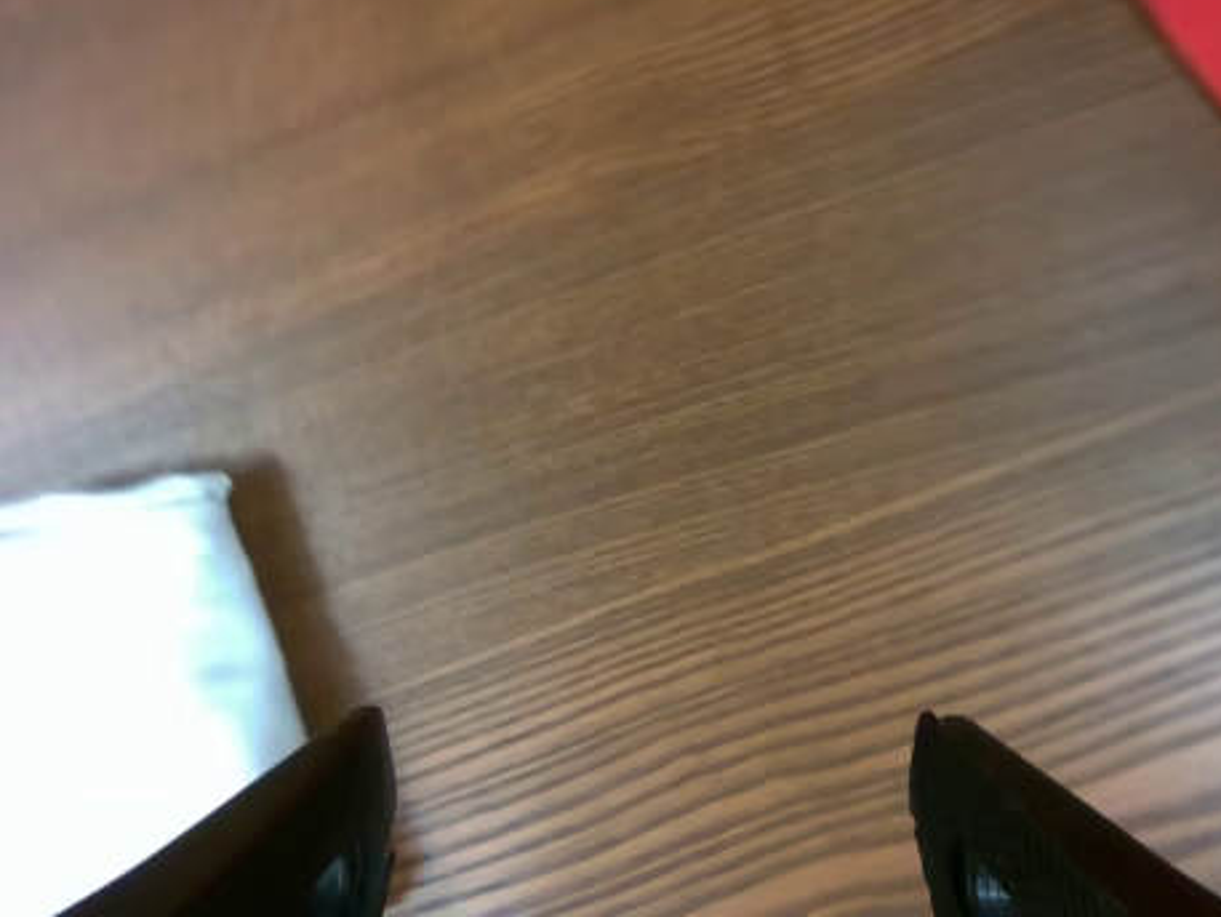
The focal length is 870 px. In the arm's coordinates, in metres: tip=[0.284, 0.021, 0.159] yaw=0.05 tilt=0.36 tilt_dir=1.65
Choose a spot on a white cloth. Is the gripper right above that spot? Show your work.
White cloth: pixel (59, 702)
Spot straight below the gripper: (680, 507)
Gap right in the image ≈ -0.175 m
Gap up in the image ≈ -0.051 m
Image right, in the arm's axes = (cos(yaw), sin(yaw)) = (cos(0.05), sin(0.05)) = (0.999, 0.050)
Image up, in the arm's axes = (-sin(yaw), cos(yaw)) = (-0.050, 0.999)
Move = gap right * image right + gap up * image up = -0.175 * (0.999, 0.050) + (-0.051) * (-0.050, 0.999) = (-0.172, -0.060) m
Target = tip + move = (0.284, 0.021) + (-0.172, -0.060) = (0.112, -0.039) m
Length of the move = sqrt((-0.172)^2 + (-0.060)^2) = 0.182 m
Lined up (within 0.02 m)? 0.182 >= 0.02, so no
